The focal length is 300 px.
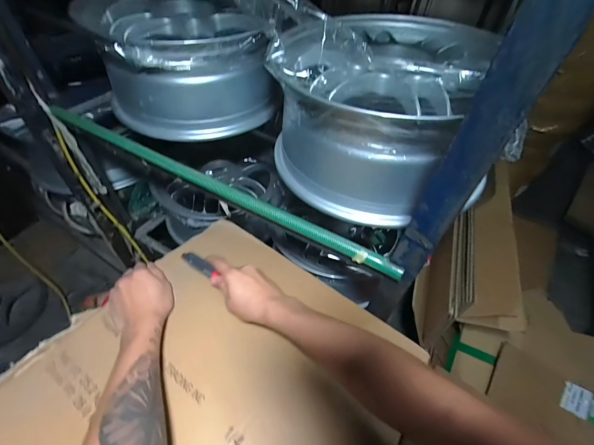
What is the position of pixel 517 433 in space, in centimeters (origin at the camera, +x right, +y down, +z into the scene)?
(19.0, 18.2, 25.8)

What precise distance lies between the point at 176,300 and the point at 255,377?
0.191 m

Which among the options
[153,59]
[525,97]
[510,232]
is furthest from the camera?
[510,232]

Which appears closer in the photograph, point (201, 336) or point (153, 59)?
point (201, 336)

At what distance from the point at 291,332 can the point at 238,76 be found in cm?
57.7

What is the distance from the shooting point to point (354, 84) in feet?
1.614

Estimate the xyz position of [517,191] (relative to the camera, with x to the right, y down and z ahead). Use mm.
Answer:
(1688, -238, 2291)

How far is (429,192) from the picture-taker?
1.219 feet

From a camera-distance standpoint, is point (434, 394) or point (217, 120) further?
point (217, 120)

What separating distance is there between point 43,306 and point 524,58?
215.4 cm

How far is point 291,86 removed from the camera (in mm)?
465

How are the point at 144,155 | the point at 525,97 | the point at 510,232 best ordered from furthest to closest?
the point at 510,232 > the point at 144,155 > the point at 525,97

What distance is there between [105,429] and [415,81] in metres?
0.612

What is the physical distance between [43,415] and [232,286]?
29.9 centimetres

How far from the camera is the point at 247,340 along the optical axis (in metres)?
0.481

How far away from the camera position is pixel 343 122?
1.453 ft

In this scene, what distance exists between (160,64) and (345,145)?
1.365ft

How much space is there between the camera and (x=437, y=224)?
38.6cm

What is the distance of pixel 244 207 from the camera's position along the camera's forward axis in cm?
57.3

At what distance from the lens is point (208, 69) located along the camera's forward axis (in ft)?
2.198

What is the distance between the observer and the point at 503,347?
1445mm

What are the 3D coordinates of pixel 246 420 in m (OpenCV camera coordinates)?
(-0.069, 0.270, 0.414)

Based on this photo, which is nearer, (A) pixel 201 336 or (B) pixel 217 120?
(A) pixel 201 336
